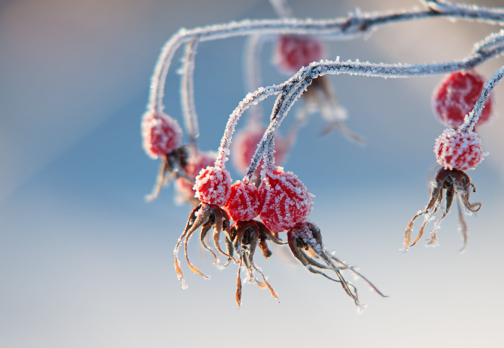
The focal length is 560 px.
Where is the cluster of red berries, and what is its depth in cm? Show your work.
Location: (255, 202)
Edge pixels: (194, 186), (311, 208)
Span in pixels = √((311 − 194)² + (208 − 186)²) = 119 px
Actual span ≈ 2.4 cm
Depth = focal length × actual span / span in pixels = 560 × 2.4 / 119 = 11.3 cm
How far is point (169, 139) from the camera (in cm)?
14.0
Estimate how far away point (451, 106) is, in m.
0.12
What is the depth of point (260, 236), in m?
0.12
